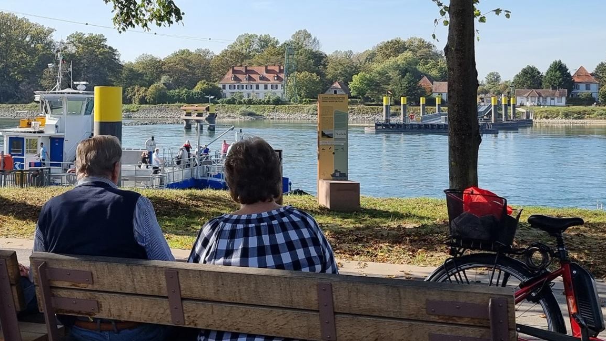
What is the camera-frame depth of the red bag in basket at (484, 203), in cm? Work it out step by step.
Opposite edges: (461, 196), (513, 213)
True span across the view ≈ 21.6 cm
Apparent span = √((513 − 461)² + (213 − 196)²) = 55 px
Focal length ≈ 1040 px
Distance = focal length × true span ÷ apparent span = 1040 × 21.6 ÷ 55 = 408.4 cm
